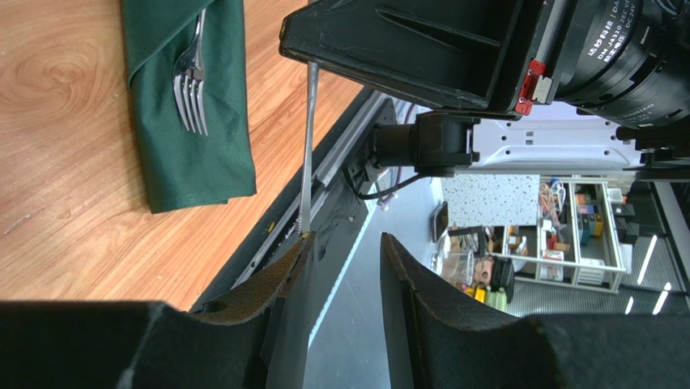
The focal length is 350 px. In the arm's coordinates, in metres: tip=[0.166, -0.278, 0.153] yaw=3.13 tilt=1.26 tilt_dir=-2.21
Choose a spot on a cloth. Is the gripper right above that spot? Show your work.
Cloth: at (198, 166)
Spot straight below the gripper: (137, 224)
Gap right in the picture ≈ 0.026 m
Gap up in the picture ≈ 0.038 m
Picture right, in the arm's axes = (cos(yaw), sin(yaw)) = (cos(3.13), sin(3.13)) = (-1.000, 0.012)
Picture up, in the arm's axes = (-sin(yaw), cos(yaw)) = (-0.012, -1.000)
Move = gap right · picture right + gap up · picture up = 0.026 · (-1.000, 0.012) + 0.038 · (-0.012, -1.000) = (-0.026, -0.038) m
Target = tip + move = (0.166, -0.278) + (-0.026, -0.038) = (0.140, -0.316) m
Distance to move = √((-0.026)² + (-0.038)²) = 0.046 m
Lined up (within 0.02 m)? 0.046 ≥ 0.02, so no
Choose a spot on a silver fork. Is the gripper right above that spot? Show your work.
Silver fork: at (188, 69)
Spot straight below the gripper: (137, 224)
Gap right in the picture ≈ 0.025 m
Gap up in the picture ≈ 0.104 m
Picture right, in the arm's axes = (cos(yaw), sin(yaw)) = (cos(3.13), sin(3.13)) = (-1.000, 0.012)
Picture up, in the arm's axes = (-sin(yaw), cos(yaw)) = (-0.012, -1.000)
Move = gap right · picture right + gap up · picture up = 0.025 · (-1.000, 0.012) + 0.104 · (-0.012, -1.000) = (-0.026, -0.104) m
Target = tip + move = (0.166, -0.278) + (-0.026, -0.104) = (0.140, -0.382) m
Distance to move = √((-0.026)² + (-0.104)²) = 0.107 m
Lined up (within 0.02 m)? 0.107 ≥ 0.02, so no
